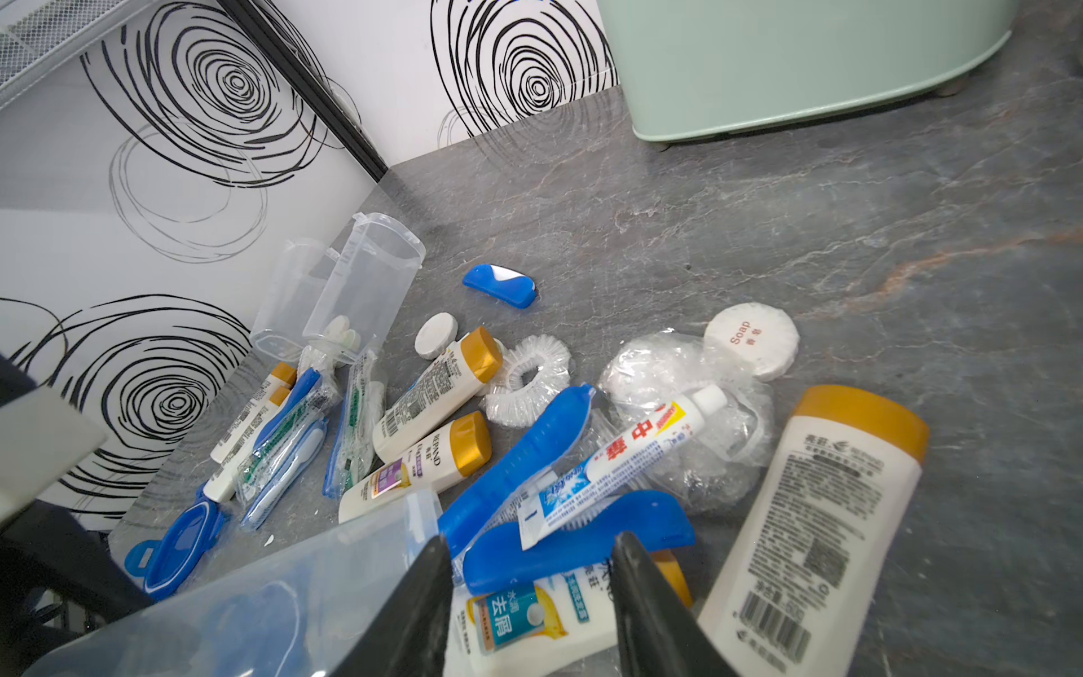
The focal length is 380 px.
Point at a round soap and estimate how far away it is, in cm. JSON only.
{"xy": [750, 339], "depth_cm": 20.2}
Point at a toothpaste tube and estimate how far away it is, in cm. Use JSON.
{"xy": [615, 462], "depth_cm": 13.9}
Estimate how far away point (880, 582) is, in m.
0.140
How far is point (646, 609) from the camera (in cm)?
6.9
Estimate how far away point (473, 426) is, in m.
0.255
